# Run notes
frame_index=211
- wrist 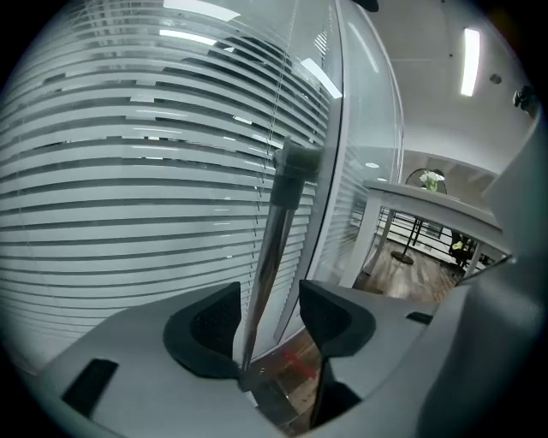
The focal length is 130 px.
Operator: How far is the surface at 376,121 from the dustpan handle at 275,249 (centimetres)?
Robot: Roughly 74.4 centimetres
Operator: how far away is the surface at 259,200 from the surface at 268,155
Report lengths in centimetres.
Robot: Roughly 7.3 centimetres
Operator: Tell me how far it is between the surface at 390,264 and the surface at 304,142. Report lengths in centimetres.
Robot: Roughly 193.5 centimetres
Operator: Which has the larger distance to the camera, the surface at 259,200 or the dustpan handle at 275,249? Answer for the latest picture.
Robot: The surface at 259,200
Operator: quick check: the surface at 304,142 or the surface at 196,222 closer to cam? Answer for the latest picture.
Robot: The surface at 196,222
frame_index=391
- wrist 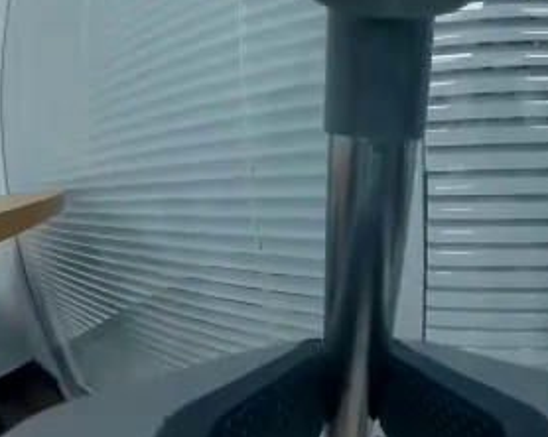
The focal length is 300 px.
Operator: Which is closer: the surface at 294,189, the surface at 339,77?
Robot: The surface at 339,77
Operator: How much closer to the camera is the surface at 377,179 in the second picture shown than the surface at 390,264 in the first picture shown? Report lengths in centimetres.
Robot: 121.0 centimetres
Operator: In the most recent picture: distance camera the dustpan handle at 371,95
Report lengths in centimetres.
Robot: Roughly 5.7 centimetres
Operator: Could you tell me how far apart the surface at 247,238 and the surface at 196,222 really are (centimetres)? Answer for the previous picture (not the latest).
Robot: Roughly 8.1 centimetres
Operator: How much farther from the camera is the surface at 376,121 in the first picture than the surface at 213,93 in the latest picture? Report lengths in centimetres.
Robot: 9.0 centimetres
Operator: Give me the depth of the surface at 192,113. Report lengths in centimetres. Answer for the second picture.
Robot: Roughly 34.0 centimetres
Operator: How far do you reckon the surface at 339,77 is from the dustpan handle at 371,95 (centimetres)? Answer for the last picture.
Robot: Roughly 0.9 centimetres
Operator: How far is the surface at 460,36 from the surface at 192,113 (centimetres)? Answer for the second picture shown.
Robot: Roughly 29.1 centimetres
